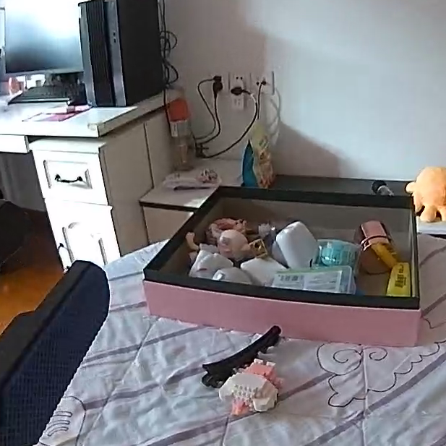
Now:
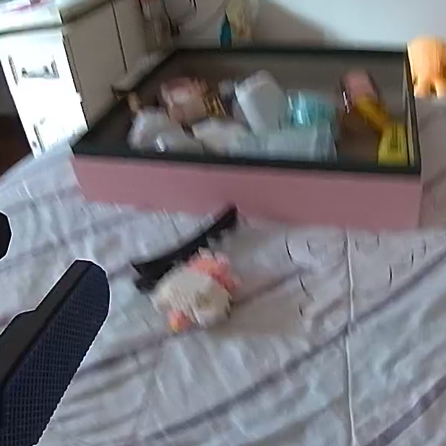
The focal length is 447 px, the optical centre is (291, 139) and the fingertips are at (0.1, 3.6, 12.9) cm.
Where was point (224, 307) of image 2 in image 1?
[273, 398]
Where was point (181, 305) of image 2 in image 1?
[243, 396]
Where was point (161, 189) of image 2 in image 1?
[216, 309]
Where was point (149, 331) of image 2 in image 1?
[216, 415]
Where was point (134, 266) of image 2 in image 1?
[202, 368]
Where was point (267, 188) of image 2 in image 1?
[302, 313]
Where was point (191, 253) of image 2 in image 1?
[248, 361]
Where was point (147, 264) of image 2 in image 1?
[211, 366]
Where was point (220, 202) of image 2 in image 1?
[266, 323]
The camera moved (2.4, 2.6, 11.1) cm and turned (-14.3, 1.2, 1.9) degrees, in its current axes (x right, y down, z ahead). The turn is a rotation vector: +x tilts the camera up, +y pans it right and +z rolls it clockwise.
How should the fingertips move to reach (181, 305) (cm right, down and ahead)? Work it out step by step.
In image 1: (243, 396)
Lens distortion: large, but it mostly cancels out here
Without the rotation = (243, 396) rotated by (14.3, -1.2, -1.9) degrees = (245, 266)
Disparity in x = 245 − 181 = 64 px
Pixels from centre = 245 − 291 = -46 px
Depth = (focal length × move right − pixels from centre × move ahead) / disparity = (447 × 2.4 − (-46) × 11.1) / 64 = (1072.8 − (-510.6)) / 64 = 1583.4 / 64 = 24.7 cm
Right of the camera ≈ -6.6 cm
Down from the camera ≈ 9.9 cm
From the fingertips = (right, down, depth) − fingertips = (-6.6, 9.9, 24.7) − (0.1, 3.6, 12.9) = (-6.7, 6.3, 11.8) cm
If I closed now, would that point be between the fingertips? no
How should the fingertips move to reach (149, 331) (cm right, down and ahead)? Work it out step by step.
In image 1: (216, 415)
Lens distortion: large, but it mostly cancels out here
Without the rotation = (216, 415) rotated by (14.3, -1.2, -1.9) degrees = (222, 282)
Disparity in x = 222 − 149 = 73 px
Pixels from centre = 222 − 291 = -69 px
Depth = (focal length × move right − pixels from centre × move ahead) / disparity = (447 × 2.4 − (-69) × 11.1) / 73 = (1072.8 − (-765.9)) / 73 = 1838.7 / 73 = 25.2 cm
Right of the camera ≈ -8.9 cm
Down from the camera ≈ 12.0 cm
From the fingertips = (right, down, depth) − fingertips = (-8.9, 12.0, 25.2) − (0.1, 3.6, 12.9) = (-9.0, 8.4, 12.3) cm
If I closed now, would that point be between the fingertips? no
